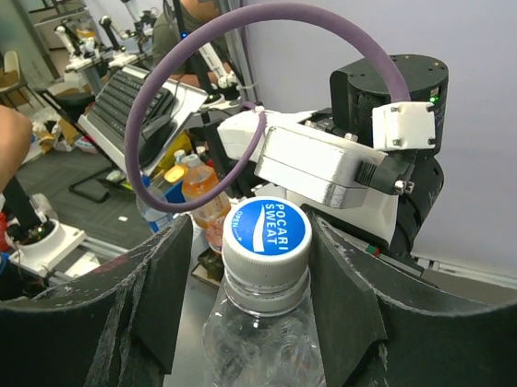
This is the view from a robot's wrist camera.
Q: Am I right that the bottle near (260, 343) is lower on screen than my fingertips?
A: Yep.
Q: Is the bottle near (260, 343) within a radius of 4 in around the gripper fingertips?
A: Yep.
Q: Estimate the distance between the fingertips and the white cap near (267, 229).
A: It's 33 mm.
